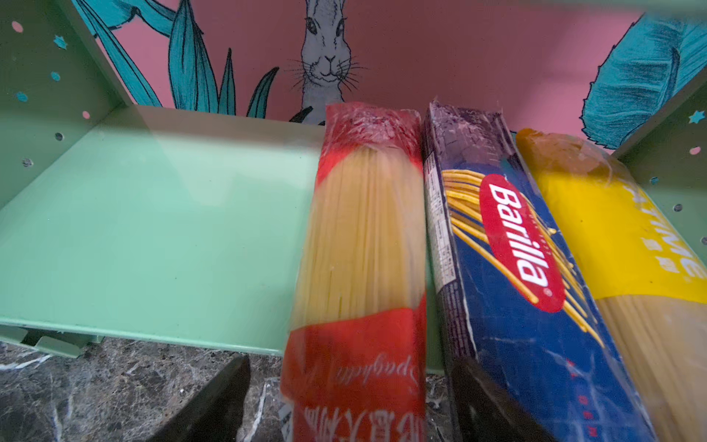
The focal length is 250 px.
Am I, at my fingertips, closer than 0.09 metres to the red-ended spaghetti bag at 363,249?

yes

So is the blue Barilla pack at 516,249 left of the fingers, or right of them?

To grasp the blue Barilla pack at 516,249, the jaws have to slide right.

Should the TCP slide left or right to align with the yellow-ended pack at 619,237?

In this image, the yellow-ended pack at 619,237 sits on the gripper's right.

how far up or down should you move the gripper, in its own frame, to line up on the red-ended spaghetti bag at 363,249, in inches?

For the arm to point straight at the red-ended spaghetti bag at 363,249, its up/down shift in the gripper frame is 0.9 inches up.

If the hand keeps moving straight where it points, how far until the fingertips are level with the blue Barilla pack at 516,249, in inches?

The approach depth from the fingertips to the blue Barilla pack at 516,249 is about 1.7 inches.

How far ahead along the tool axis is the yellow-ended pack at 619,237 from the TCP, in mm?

Measured along the approach axis, the fingertips are short of the yellow-ended pack at 619,237 by 71 millimetres.

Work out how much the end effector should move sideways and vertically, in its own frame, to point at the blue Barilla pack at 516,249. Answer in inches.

The in-plane displacement from the gripper axis to the blue Barilla pack at 516,249 amounts to 3.3 inches right and 0.9 inches up.

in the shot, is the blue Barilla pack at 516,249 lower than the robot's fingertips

No.

